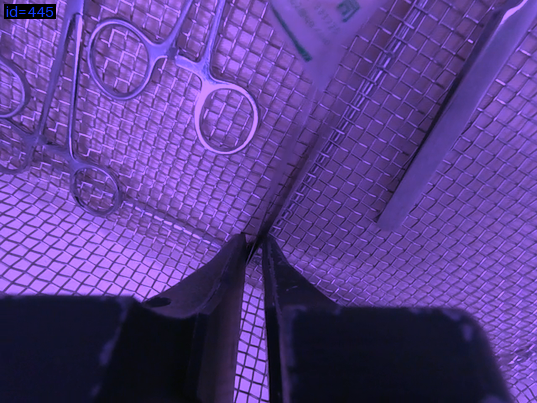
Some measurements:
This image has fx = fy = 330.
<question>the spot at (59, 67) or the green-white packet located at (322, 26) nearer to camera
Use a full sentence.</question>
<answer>In the depth comparison of the spot at (59, 67) and the green-white packet located at (322, 26), the closer one is the green-white packet located at (322, 26).</answer>
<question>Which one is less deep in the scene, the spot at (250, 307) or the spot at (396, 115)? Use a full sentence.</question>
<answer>In the depth comparison of the spot at (250, 307) and the spot at (396, 115), the closer one is the spot at (396, 115).</answer>
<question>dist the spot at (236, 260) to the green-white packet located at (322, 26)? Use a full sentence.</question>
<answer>The distance from the spot at (236, 260) to the green-white packet located at (322, 26) is 7.9 cm.</answer>
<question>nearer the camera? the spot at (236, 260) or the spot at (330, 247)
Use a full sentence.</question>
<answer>Between the spot at (330, 247) and the spot at (236, 260), the nearer to the camera turns out to be the spot at (236, 260).</answer>
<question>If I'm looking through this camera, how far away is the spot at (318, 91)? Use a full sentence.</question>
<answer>The spot at (318, 91) lies at roughly 11.8 cm from the camera.</answer>
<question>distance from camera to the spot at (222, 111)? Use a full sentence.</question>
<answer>The spot at (222, 111) sits 12.6 cm from the camera.</answer>
